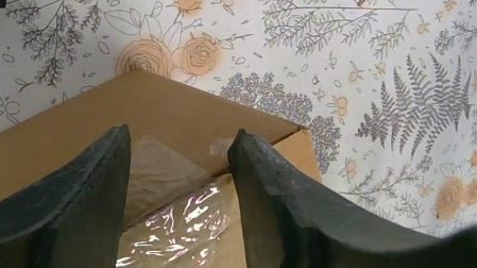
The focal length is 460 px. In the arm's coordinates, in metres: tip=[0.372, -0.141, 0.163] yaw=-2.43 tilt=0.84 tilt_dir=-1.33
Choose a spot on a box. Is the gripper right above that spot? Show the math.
Box: at (183, 121)
Spot straight below the gripper: (75, 84)
Gap right in the image ≈ 0.027 m
Gap up in the image ≈ -0.007 m
Image right, in the arm's axes = (cos(yaw), sin(yaw)) = (cos(-2.43), sin(-2.43)) = (-0.757, -0.653)
Image up, in the arm's axes = (-sin(yaw), cos(yaw)) = (0.653, -0.757)
Move = gap right · image right + gap up · image up = 0.027 · (-0.757, -0.653) + (-0.007) · (0.653, -0.757) = (-0.025, -0.012) m
New position = tip + move = (0.372, -0.141) + (-0.025, -0.012) = (0.347, -0.153) m
Distance to move = √((-0.025)² + (-0.012)²) = 0.028 m
Lined up (within 0.02 m)? 0.028 ≥ 0.02, so no
